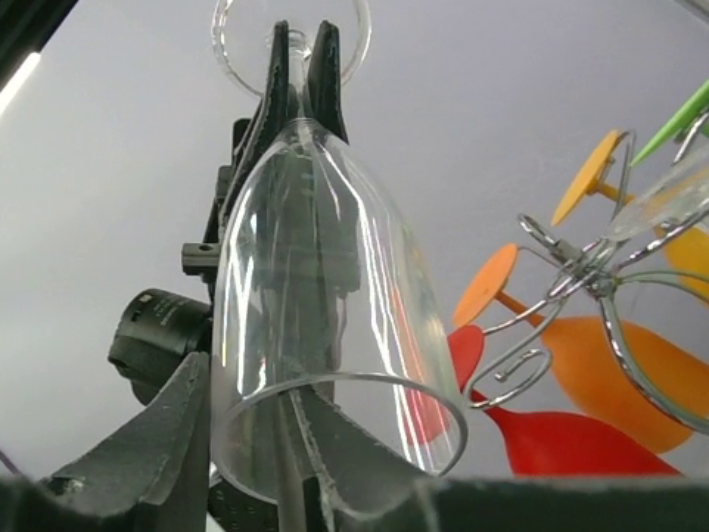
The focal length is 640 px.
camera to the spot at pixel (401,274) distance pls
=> Approximately 15.5 centimeters
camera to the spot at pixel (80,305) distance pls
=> Approximately 77.8 centimeters
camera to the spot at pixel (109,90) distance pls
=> Approximately 78.8 centimeters
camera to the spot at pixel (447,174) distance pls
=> Approximately 80.7 centimeters
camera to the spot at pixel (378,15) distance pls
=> Approximately 81.0 centimeters
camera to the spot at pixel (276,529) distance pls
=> Approximately 33.6 centimeters
